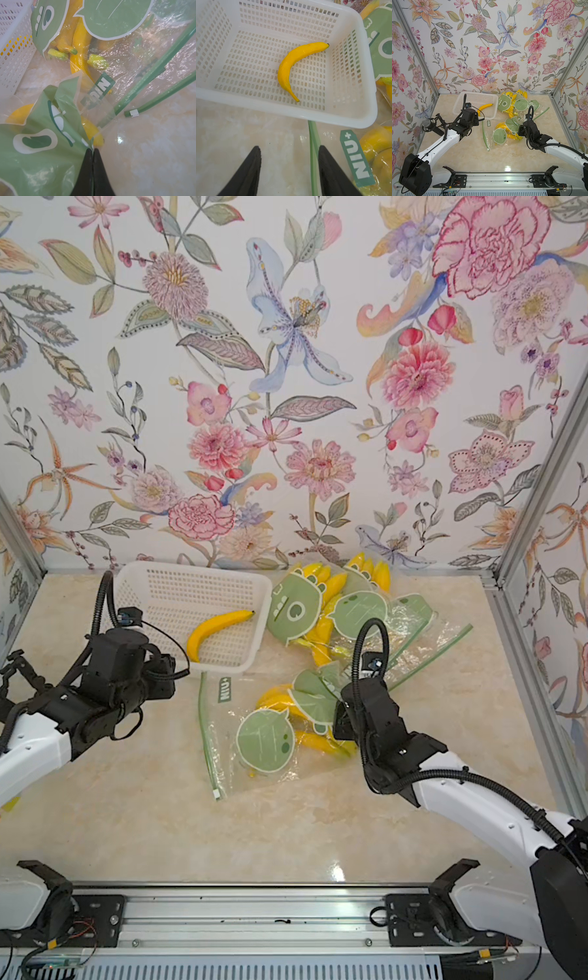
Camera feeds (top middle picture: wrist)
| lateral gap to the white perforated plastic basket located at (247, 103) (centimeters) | left by 5.9 |
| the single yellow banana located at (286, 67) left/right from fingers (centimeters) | left by 0.8 |
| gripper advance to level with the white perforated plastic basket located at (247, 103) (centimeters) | 8.3 |
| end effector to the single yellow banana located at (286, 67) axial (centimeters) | 20.9 |
